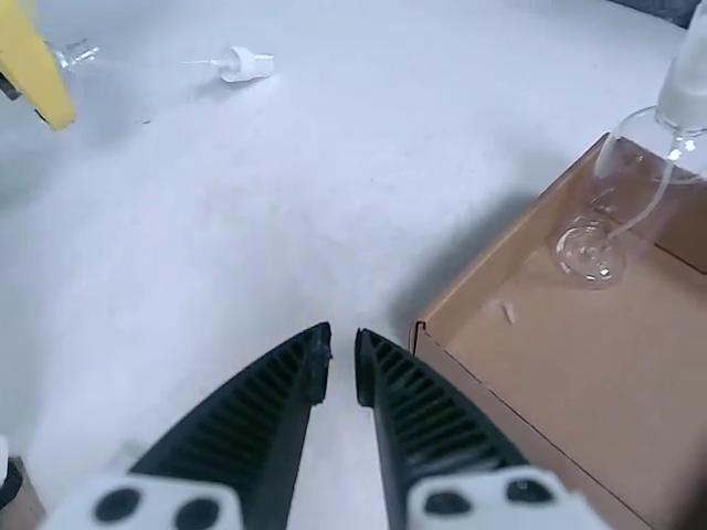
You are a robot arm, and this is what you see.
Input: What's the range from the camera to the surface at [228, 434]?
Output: The depth is 9.3 cm.
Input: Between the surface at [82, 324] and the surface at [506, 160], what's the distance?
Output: I get 27.2 cm.
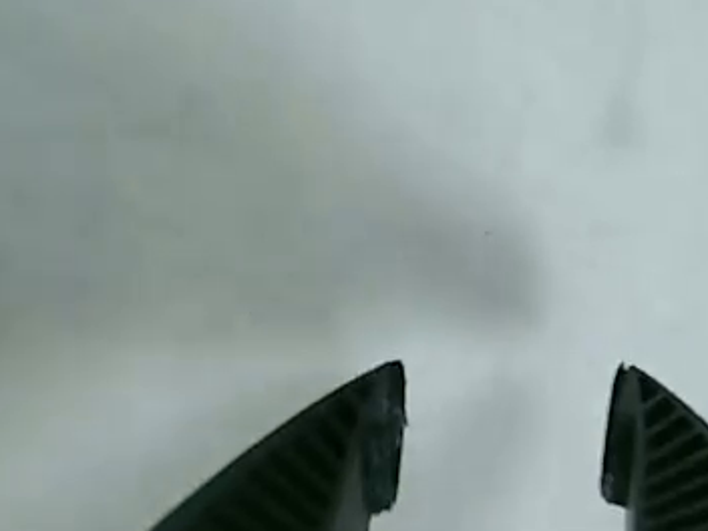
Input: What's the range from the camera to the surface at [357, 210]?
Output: The depth is 13.8 cm.
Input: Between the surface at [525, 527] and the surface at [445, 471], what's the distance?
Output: I get 2.0 cm.
